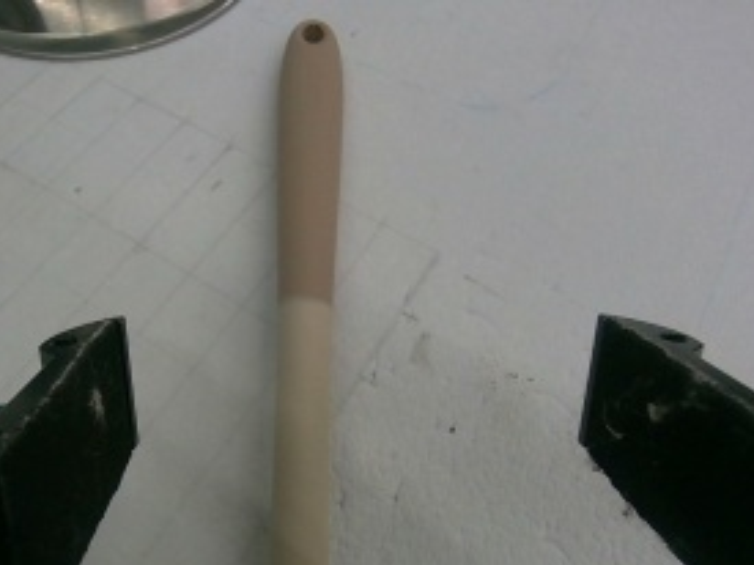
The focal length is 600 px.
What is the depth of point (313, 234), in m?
0.170
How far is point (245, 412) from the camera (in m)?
0.159
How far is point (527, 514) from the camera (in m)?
0.148
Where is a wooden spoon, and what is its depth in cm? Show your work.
Pixel: (311, 275)
Opposite edges: (281, 338), (333, 339)
Size in the image = sqrt((333 - 281)^2 + (339 - 338)^2) = 52 px
Physical size: about 1.4 cm
Depth = focal length * physical size / size in the image = 600 * 1.4 / 52 = 16.2 cm
